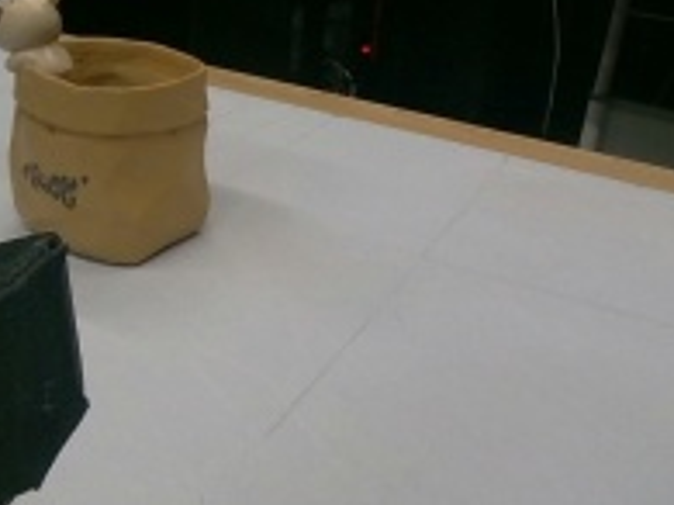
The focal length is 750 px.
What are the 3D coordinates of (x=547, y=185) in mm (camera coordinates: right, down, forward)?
(124, -40, 434)

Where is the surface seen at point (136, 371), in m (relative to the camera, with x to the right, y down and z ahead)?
(-0.068, 0.041, 0.262)

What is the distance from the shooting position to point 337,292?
315 millimetres

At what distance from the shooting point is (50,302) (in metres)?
0.08

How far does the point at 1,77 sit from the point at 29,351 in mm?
510

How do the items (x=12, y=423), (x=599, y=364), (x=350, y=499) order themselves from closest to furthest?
(x=12, y=423)
(x=350, y=499)
(x=599, y=364)

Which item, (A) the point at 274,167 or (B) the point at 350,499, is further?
(A) the point at 274,167

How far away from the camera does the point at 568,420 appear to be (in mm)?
252

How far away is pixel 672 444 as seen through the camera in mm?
245

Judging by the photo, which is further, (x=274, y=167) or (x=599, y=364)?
(x=274, y=167)

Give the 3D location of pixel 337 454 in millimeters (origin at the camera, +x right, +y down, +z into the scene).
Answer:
(0, 62, 232)

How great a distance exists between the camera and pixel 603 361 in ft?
0.93

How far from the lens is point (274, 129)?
48.1cm

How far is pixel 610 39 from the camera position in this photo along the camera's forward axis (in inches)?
63.56

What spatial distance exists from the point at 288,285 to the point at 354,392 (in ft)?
0.24

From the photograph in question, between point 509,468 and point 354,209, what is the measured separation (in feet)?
0.60

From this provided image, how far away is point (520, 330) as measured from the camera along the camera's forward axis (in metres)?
0.30

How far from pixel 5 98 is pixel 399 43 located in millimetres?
1596

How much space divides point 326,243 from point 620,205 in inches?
7.01

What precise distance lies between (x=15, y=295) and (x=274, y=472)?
160mm

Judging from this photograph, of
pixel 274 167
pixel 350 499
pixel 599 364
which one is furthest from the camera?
pixel 274 167

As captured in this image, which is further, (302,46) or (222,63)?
(302,46)

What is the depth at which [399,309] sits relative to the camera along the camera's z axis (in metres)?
0.30
